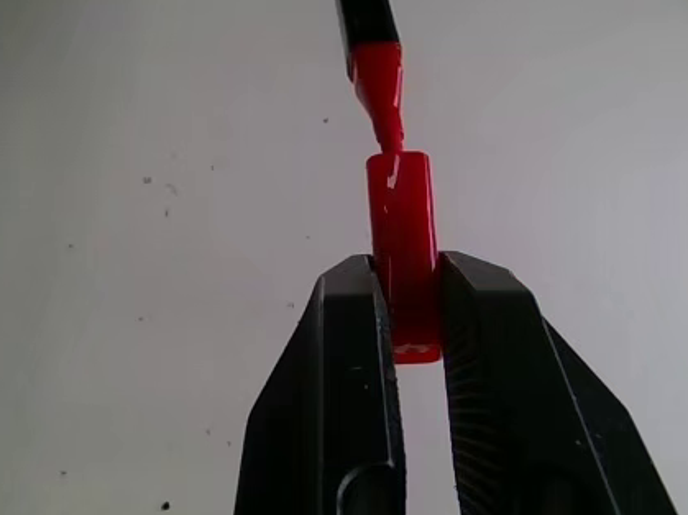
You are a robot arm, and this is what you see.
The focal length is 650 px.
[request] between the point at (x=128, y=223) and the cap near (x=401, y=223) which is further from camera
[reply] The point at (x=128, y=223).
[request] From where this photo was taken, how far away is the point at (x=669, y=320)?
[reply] 24.6 cm.
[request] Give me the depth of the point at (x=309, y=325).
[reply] 7.7 cm.
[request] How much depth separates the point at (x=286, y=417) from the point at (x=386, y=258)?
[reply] 3.3 cm.
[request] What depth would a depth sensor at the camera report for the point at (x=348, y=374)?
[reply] 6.8 cm.
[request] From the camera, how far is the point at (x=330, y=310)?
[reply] 7.7 cm.
